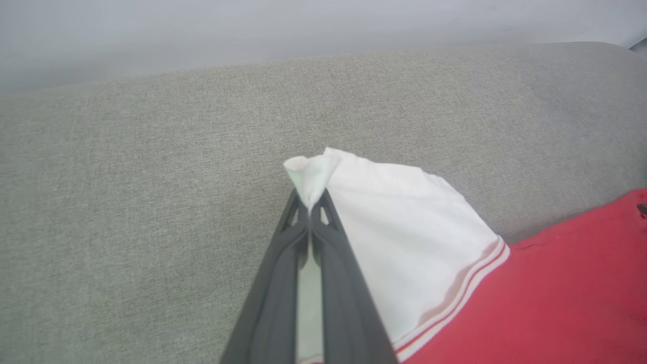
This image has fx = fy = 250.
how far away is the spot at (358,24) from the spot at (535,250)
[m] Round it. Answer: roughly 0.39 m
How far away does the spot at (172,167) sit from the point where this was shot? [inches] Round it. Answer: Roughly 8 in from the viewpoint.
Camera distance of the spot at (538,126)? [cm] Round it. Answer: Somewhere near 28 cm.
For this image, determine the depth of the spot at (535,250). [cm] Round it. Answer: Looks like 22 cm.
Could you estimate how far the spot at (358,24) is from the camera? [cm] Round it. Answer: It's roughly 40 cm from the lens.
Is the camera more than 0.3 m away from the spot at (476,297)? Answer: No.
